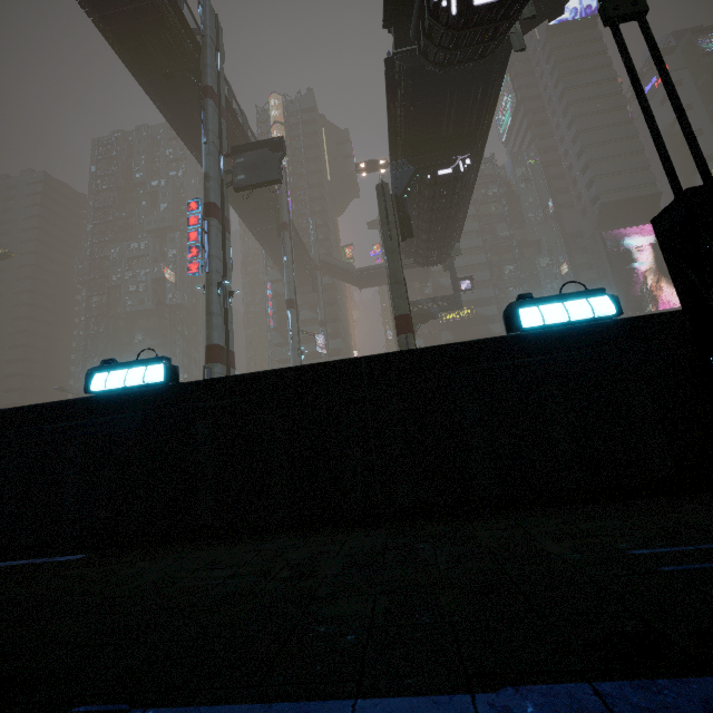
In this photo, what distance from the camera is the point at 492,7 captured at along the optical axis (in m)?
11.1

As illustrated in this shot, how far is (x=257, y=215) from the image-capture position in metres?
43.3

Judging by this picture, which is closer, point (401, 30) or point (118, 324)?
point (401, 30)

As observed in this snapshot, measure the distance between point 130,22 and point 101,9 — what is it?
5.04 ft

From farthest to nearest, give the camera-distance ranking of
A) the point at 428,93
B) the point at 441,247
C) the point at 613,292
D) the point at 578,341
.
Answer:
the point at 613,292, the point at 441,247, the point at 428,93, the point at 578,341

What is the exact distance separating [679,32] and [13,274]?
148787 mm

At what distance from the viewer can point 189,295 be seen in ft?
227

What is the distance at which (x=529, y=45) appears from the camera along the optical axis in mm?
70812

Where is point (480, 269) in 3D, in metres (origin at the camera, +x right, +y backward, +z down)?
(20.30, -58.25, -14.29)

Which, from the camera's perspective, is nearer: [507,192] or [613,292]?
[613,292]

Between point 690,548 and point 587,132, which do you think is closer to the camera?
point 690,548

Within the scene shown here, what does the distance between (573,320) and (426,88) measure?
1796 cm

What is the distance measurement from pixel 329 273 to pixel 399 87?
4318 cm

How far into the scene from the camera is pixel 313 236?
55.5 m

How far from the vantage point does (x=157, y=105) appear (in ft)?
96.7

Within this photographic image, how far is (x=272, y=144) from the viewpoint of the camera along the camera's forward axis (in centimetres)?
2366

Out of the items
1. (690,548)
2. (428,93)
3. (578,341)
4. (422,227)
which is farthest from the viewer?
(422,227)

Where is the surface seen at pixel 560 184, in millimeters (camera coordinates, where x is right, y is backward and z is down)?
(36736, -64062, -30930)

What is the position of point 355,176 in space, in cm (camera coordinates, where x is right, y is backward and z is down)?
(-12, -7562, -3817)

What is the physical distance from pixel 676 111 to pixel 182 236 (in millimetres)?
78429

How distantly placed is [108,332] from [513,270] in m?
74.7

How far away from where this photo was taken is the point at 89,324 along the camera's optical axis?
228ft

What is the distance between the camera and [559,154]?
6538 centimetres
